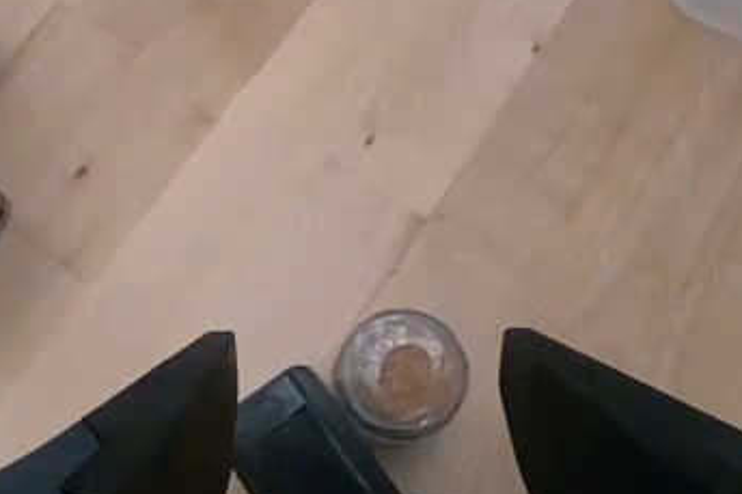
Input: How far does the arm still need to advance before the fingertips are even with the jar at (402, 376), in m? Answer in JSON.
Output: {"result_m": 0.082}
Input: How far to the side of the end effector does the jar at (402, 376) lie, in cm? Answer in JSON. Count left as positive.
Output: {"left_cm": -2.1}
